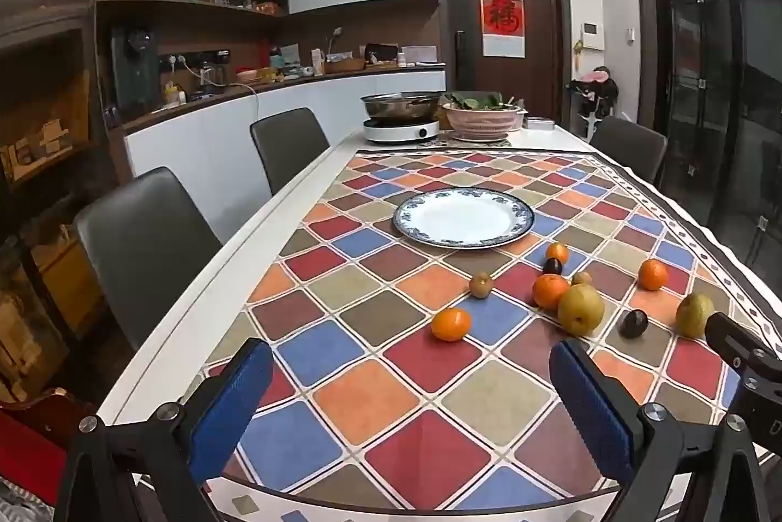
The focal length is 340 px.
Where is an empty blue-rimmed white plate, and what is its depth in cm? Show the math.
Location: (463, 218)
Endpoints: (392, 218), (535, 218)
Size in the image = 535 - 392 = 143 px
Physical size ≈ 22.2 cm
Distance = focal length · physical size / size in the image = 340 · 22.2 / 143 = 52.8 cm
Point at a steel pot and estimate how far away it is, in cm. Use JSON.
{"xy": [399, 115], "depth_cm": 97.0}
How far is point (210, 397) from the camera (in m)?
0.070
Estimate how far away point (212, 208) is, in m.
1.104
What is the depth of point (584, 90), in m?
1.934
